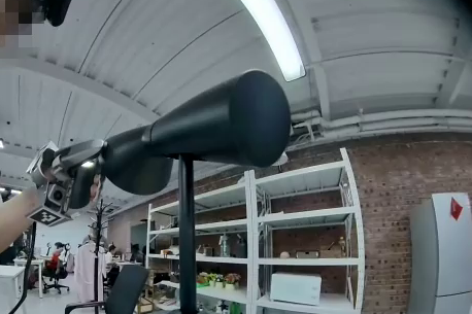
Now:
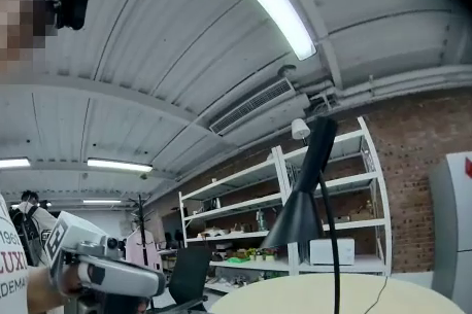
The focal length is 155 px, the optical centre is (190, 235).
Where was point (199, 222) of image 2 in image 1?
[166, 238]
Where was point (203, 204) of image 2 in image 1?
[173, 220]
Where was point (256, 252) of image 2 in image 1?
[216, 278]
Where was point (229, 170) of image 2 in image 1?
[203, 189]
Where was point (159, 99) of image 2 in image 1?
[140, 104]
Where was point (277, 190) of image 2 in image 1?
[244, 216]
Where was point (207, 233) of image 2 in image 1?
[170, 251]
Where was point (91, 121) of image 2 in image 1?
[70, 115]
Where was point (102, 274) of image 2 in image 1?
moved
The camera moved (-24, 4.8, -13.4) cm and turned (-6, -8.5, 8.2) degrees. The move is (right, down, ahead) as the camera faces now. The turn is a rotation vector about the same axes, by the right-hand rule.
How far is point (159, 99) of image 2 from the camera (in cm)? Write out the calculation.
Match in image 1: (140, 104)
Lens distortion: too large to triangulate
Depth by eye ≈ 161.7 cm
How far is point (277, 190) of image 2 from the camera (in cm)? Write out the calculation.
Match in image 1: (244, 216)
Lens distortion: too large to triangulate
Depth by eye ≈ 213.5 cm
